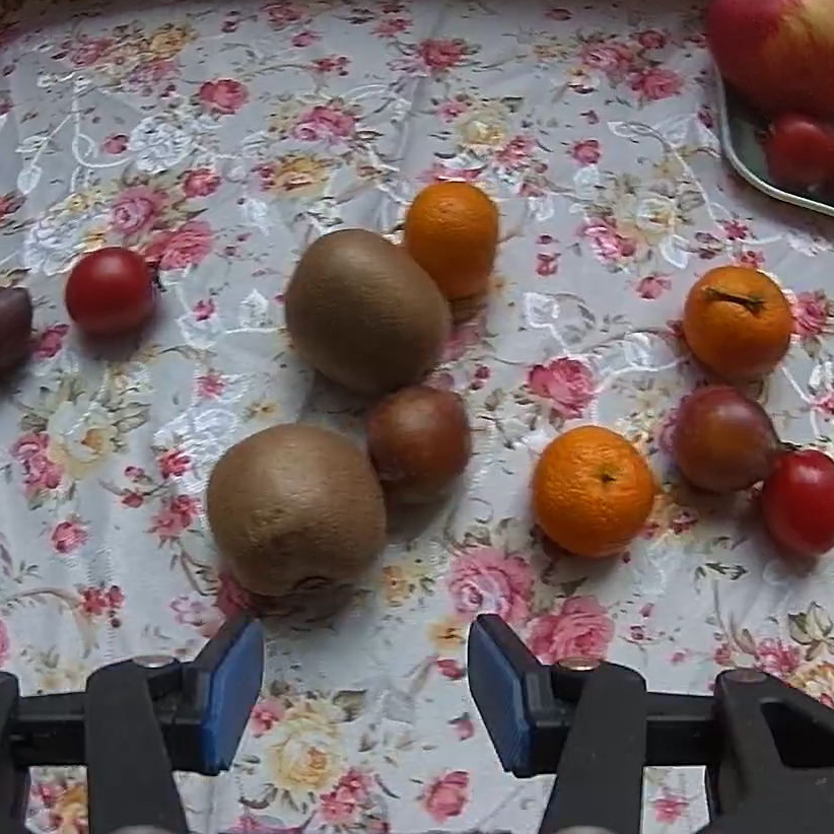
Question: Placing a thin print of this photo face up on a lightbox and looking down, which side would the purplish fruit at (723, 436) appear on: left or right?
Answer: right

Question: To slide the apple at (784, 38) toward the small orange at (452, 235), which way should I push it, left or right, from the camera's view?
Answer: left

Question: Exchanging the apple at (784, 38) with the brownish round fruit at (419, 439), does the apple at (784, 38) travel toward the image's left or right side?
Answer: left

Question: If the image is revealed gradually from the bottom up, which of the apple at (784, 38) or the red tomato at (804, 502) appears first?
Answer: the red tomato

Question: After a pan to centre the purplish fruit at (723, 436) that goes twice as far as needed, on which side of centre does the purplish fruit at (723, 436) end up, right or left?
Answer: left

